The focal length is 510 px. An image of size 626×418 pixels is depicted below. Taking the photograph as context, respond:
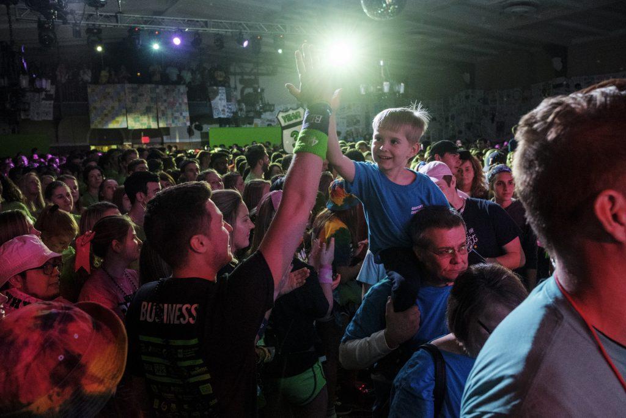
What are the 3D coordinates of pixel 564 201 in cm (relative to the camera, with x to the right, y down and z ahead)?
(43, -1, 89)

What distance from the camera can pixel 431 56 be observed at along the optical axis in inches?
1003

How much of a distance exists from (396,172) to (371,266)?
74 centimetres

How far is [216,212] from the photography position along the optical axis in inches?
66.9

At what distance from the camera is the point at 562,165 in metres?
0.87

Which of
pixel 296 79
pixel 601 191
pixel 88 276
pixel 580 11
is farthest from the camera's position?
pixel 296 79

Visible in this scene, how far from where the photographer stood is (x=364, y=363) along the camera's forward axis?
6.97 feet

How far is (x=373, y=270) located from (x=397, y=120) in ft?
3.15

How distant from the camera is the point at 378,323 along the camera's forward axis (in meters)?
2.23

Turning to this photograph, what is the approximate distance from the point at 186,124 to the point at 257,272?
1030 inches

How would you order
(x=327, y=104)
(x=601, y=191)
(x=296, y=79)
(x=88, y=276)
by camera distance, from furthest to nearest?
(x=296, y=79)
(x=88, y=276)
(x=327, y=104)
(x=601, y=191)

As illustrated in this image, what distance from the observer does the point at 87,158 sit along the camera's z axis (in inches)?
456

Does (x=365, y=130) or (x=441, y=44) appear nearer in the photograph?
(x=441, y=44)

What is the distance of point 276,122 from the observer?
28.6 metres

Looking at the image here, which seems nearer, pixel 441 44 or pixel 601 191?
pixel 601 191

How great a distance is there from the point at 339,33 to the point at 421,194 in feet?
53.9

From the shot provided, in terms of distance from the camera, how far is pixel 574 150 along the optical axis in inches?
33.7

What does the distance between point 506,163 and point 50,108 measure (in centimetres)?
2307

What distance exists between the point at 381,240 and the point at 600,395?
1.86 metres

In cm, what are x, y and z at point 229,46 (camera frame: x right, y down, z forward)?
(-437, -851, 2686)

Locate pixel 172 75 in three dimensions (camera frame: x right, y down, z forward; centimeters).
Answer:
(-719, -683, 2631)

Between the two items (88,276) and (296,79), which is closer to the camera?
(88,276)

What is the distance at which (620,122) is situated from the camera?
0.83 meters
